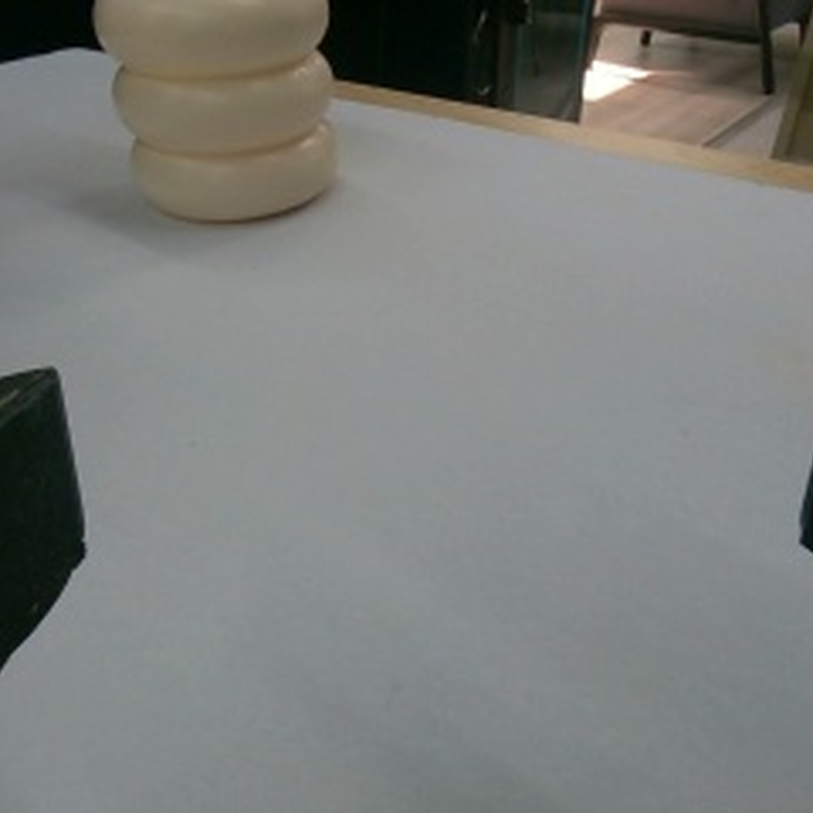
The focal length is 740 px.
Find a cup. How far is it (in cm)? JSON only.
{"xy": [225, 110], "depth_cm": 31.5}
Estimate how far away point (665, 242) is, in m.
0.320
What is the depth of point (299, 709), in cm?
15.2
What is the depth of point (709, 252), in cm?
31.0
